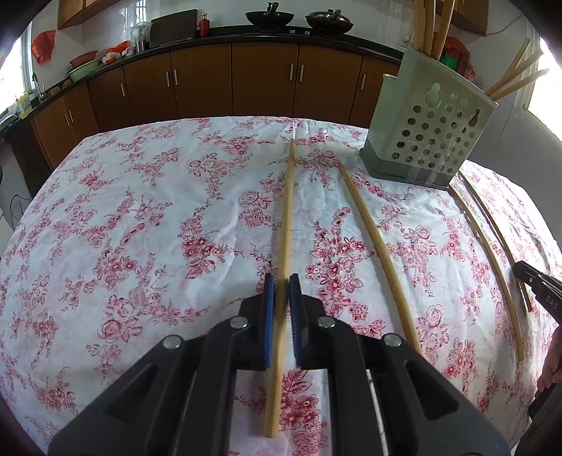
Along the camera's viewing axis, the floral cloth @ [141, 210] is 16 centimetres out.
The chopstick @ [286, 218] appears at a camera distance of 16 centimetres.
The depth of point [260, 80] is 106 centimetres.
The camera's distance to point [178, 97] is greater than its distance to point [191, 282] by 96 centimetres.
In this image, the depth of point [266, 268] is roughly 14 centimetres.
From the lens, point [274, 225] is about 16 centimetres away.
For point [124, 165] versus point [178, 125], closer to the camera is point [124, 165].
